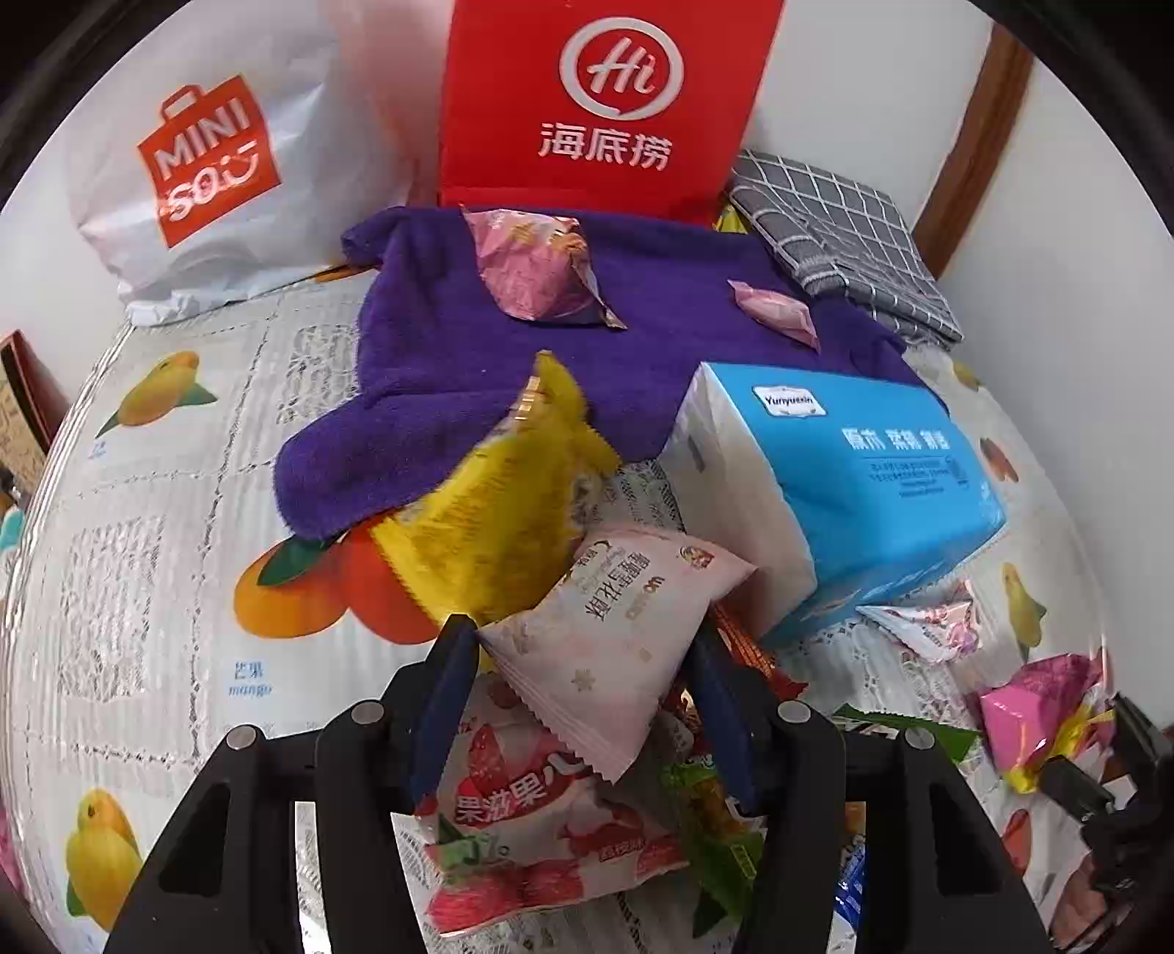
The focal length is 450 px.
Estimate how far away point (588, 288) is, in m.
0.193
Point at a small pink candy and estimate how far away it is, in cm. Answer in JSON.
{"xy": [772, 310], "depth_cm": 26.5}
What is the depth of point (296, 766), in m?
0.062
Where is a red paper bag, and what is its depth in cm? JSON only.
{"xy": [569, 124], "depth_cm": 22.2}
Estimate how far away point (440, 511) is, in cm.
12.5
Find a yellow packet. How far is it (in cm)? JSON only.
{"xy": [483, 544], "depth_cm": 11.9}
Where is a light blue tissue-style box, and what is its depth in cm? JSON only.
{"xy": [850, 488], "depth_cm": 12.1}
